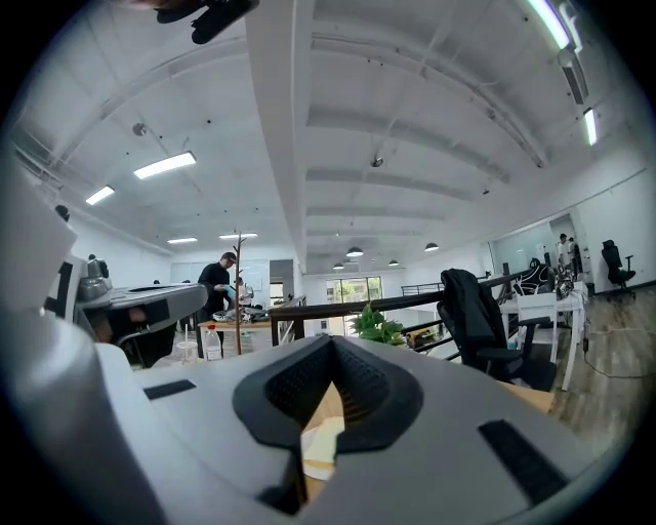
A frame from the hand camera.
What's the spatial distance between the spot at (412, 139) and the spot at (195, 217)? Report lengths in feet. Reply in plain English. In the real scene, the spot at (412, 139) and the spot at (195, 217) are separated by 21.2 feet, point to point.
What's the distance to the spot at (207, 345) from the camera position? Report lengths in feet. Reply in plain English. The depth at the spot at (207, 345) is 1.6 feet.
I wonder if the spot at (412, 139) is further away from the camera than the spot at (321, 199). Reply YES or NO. NO.
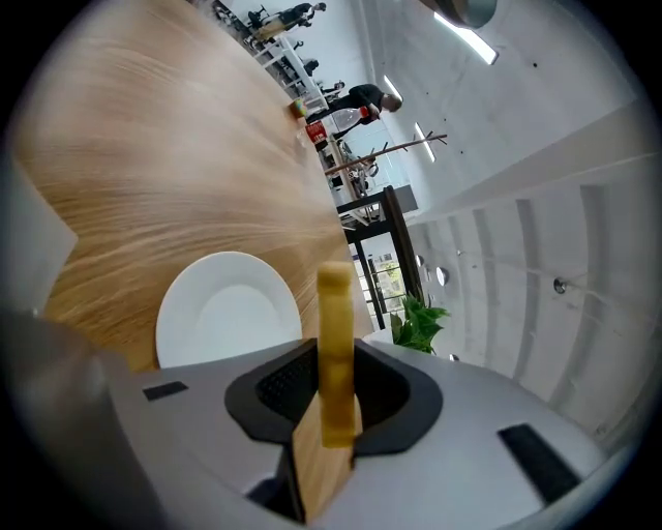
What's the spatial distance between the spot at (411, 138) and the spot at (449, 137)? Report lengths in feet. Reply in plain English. In the real scene, the spot at (411, 138) and the spot at (449, 137) are separated by 4.6 feet, point to point.
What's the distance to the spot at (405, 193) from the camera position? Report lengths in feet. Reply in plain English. The depth at the spot at (405, 193) is 15.4 feet.
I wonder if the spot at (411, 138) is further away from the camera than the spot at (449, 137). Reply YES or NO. YES.
